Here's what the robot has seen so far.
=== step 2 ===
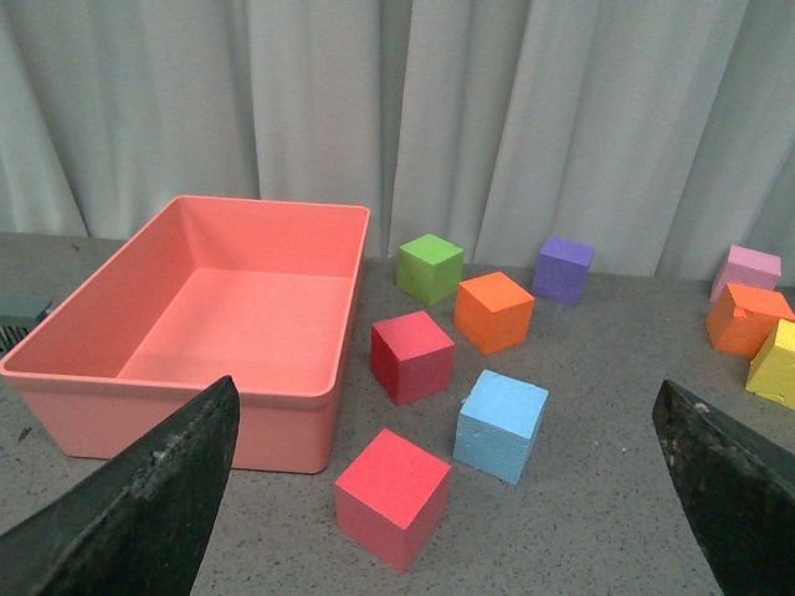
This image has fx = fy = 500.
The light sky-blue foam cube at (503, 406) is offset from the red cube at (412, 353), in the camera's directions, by 7 centimeters to the right, 4 centimeters down and 5 centimeters back.
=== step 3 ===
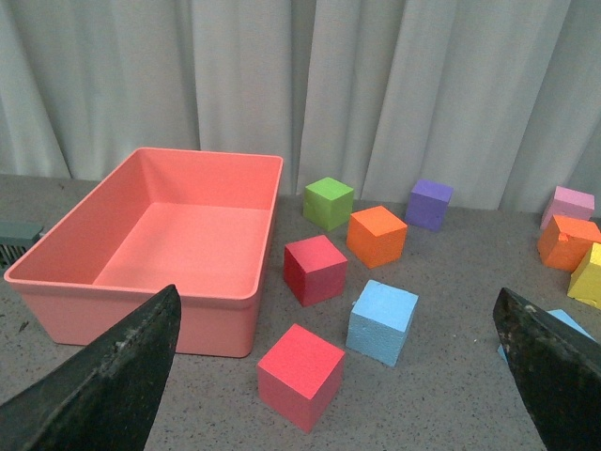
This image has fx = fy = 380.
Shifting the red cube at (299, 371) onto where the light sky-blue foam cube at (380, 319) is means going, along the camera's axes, 8 centimeters to the right, 3 centimeters up and 6 centimeters forward.
